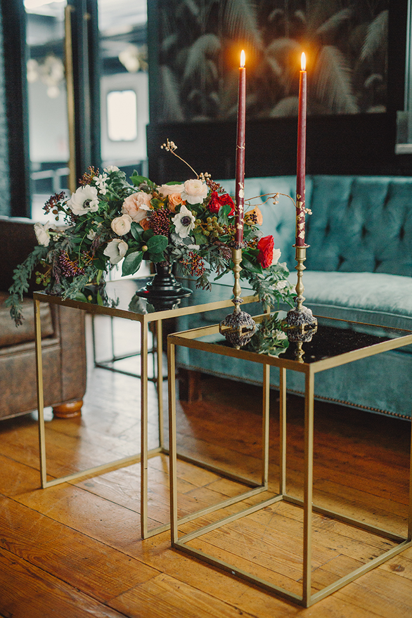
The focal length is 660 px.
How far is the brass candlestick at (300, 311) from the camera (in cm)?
161.2
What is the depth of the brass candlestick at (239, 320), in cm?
160.6
